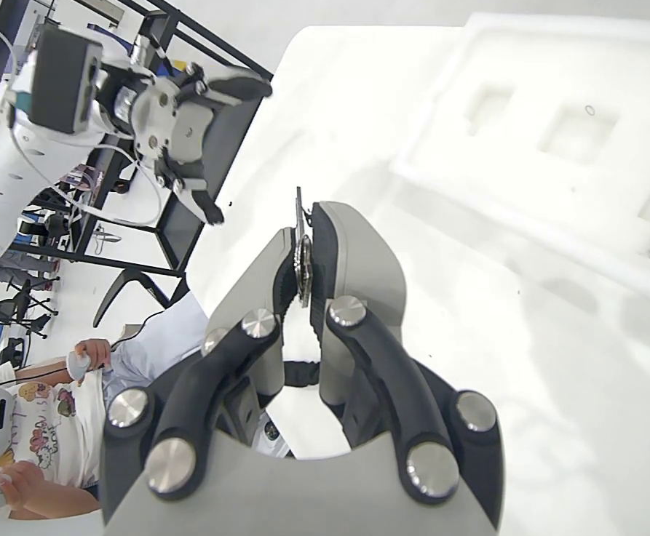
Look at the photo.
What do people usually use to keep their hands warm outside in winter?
Gloves or mittens
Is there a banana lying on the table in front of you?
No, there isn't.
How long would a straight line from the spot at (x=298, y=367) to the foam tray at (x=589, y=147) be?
Close to 41.4 cm.
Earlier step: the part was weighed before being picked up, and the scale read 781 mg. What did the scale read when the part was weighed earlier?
The scale read 781 mg.
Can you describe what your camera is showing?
My gripper is holding a small, thin metallic item over a white table, with a white tray with recesses to the right, another robot arm at the upper left and a person at the lower left.
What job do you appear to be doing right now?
I seem to be handling a small metallic part, perhaps to place it in or take it from the white tray.
